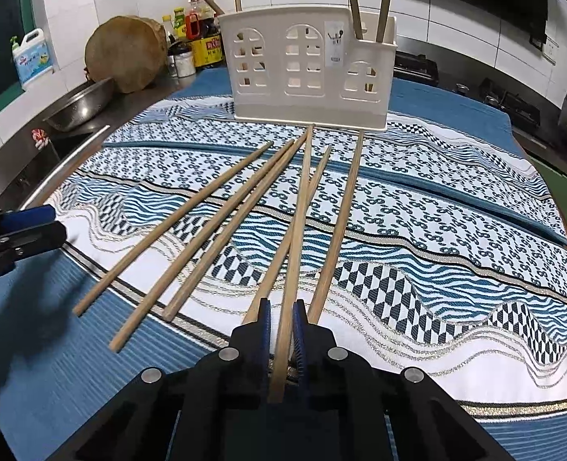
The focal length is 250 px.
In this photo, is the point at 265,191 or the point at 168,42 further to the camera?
the point at 168,42

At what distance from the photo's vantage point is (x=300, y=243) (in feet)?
0.535

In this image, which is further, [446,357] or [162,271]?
[162,271]

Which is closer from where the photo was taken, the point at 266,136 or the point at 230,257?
the point at 230,257

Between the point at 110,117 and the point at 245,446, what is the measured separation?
0.727 meters

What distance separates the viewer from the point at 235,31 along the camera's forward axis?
0.682 feet

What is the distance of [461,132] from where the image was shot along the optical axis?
0.903ft

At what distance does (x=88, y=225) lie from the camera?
0.644 feet

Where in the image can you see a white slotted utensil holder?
(308, 77)

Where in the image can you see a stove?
[503, 101]

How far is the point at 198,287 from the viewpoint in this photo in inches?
5.84

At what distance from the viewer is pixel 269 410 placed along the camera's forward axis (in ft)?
0.327

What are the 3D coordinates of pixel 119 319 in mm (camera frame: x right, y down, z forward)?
(-110, 58, 134)

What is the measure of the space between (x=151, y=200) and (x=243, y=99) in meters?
0.166

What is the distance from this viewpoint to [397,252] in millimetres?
155

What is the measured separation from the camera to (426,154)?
223mm

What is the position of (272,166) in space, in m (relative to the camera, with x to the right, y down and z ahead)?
(-0.009, -0.057, 0.220)

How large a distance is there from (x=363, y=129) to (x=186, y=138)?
0.209 m
